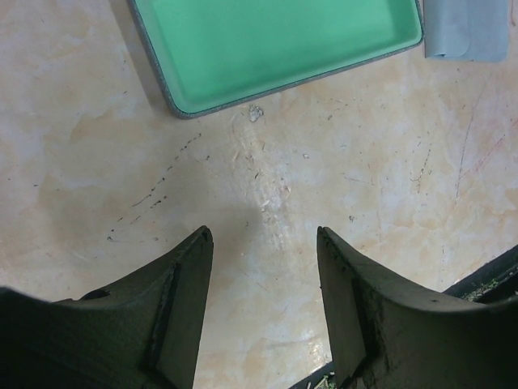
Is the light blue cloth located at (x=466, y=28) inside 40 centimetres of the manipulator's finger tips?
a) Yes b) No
a
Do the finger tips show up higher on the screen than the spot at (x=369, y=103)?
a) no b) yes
a
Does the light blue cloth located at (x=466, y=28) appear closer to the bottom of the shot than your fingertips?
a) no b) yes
a
